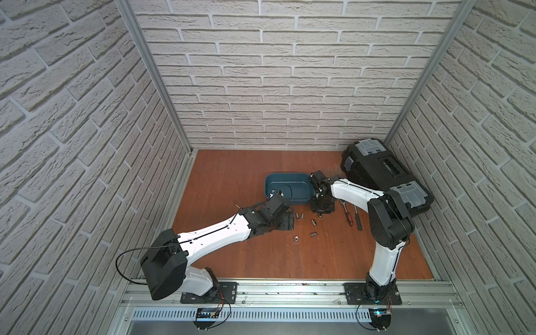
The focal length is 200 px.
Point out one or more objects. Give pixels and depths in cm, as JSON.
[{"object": "teal plastic storage box", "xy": [299, 186], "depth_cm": 107.8}, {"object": "black grey toolbox", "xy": [367, 163], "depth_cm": 94.8}, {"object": "aluminium front rail frame", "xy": [337, 310], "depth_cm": 72.4}]
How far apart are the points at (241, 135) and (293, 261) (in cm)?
73.7
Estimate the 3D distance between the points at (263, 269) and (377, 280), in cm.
41.2
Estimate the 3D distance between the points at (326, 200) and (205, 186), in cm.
63.7
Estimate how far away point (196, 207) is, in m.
0.998
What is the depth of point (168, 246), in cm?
47.3
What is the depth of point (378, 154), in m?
0.977
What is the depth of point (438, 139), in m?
0.834
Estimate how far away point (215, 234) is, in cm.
49.1
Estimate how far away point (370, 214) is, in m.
0.536
